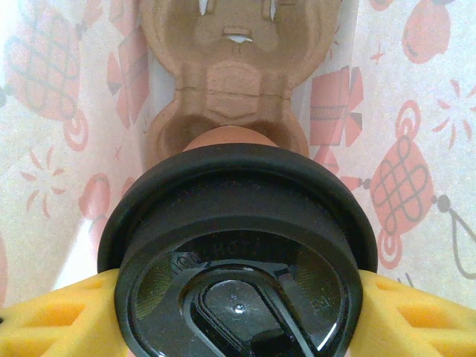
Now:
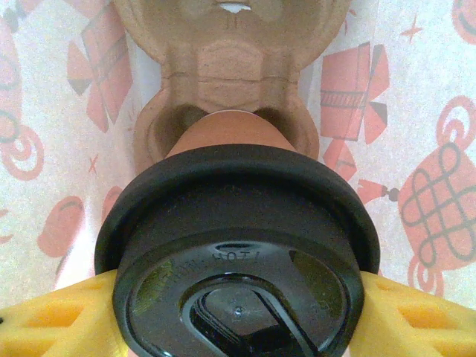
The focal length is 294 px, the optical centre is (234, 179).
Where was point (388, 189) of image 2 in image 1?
[363, 180]
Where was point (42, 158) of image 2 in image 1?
[87, 137]
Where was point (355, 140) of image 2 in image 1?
[338, 144]
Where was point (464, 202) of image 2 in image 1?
[414, 178]
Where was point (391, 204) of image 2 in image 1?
[365, 191]
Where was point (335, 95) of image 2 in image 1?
[322, 110]
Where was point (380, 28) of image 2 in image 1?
[356, 55]
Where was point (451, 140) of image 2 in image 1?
[405, 133]
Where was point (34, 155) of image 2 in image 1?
[82, 132]
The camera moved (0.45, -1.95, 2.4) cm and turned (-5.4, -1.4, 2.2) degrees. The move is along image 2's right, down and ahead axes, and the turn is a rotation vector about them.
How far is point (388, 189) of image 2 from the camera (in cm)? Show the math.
Same point in image 1: (363, 180)
Lens distortion: small
Corrected for the turn = (363, 180) rotated by (5.4, 1.4, -2.2) degrees = (372, 147)
Disparity in y = 147 - 189 = -42 px
Pixels from centre = 147 - 179 = -32 px
Depth = (focal length * move down - pixels from centre * move ahead) / disparity = (294 * (-1.95) - (-32) * 2.4) / (-42) = (-573.3 - (-76.8)) / (-42) = -496.5 / (-42) = 11.8 cm
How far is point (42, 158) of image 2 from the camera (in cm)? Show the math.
Same point in image 1: (87, 137)
Lens distortion: small
Corrected for the turn = (87, 137) rotated by (5.4, 1.4, -2.2) degrees = (91, 115)
Disparity in x = 91 - 42 = 49 px
Pixels from centre = 91 - 234 = -143 px
Depth = (focal length * move right - pixels from centre * move ahead) / disparity = (294 * 0.45 - (-143) * 2.4) / 49 = (132.3 - (-343.2)) / 49 = 475.5 / 49 = 9.7 cm
